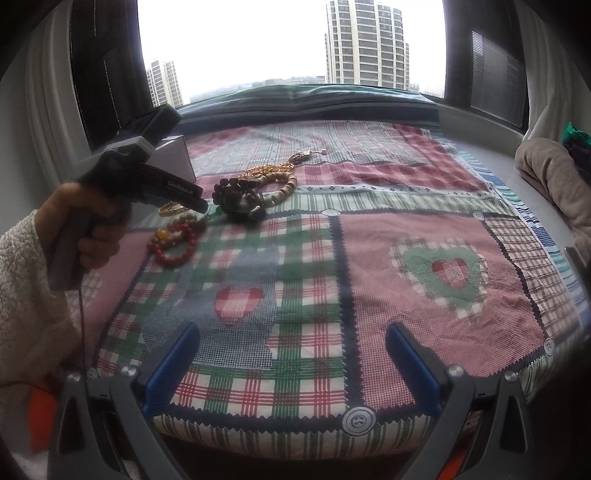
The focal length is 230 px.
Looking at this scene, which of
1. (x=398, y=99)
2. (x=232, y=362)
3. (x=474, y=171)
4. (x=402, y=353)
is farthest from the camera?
(x=398, y=99)

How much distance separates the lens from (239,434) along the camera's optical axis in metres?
0.119

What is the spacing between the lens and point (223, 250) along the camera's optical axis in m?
0.258

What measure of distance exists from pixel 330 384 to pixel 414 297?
0.109 meters

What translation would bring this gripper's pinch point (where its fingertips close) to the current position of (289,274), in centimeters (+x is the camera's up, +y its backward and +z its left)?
(1.7, -9.1, 0.3)

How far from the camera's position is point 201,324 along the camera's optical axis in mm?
185

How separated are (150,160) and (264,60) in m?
0.773

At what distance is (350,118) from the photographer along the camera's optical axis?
24.13 inches

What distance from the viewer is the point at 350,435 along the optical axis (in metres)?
0.115

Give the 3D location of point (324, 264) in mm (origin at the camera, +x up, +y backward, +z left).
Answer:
(-10, -224, -32)

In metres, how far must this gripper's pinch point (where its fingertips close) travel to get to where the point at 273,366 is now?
0.058

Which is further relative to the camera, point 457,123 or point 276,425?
point 457,123

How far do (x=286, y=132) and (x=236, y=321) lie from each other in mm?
564

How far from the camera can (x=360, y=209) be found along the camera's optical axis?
28.8 cm

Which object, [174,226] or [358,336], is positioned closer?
[358,336]

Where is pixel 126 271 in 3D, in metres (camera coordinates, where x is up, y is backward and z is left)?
(-0.022, -0.247, 0.223)

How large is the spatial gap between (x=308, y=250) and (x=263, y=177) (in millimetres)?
185

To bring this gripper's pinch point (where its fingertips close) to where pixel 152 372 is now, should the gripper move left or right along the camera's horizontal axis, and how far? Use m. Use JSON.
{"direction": "left", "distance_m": 0.051}

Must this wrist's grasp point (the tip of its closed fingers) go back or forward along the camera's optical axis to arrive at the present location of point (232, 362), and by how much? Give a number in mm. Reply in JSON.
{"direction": "forward", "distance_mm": 32}

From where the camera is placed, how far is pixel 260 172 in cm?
37.3

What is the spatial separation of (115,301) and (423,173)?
0.533 metres

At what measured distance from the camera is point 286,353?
0.166 metres

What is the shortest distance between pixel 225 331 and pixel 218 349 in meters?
0.017

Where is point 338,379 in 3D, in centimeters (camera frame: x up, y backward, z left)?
(-9.1, -14.6, -3.4)

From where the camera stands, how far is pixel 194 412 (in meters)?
0.127

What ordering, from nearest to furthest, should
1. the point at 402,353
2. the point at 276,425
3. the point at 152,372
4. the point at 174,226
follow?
the point at 152,372, the point at 402,353, the point at 276,425, the point at 174,226

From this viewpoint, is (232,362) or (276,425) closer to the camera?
(276,425)
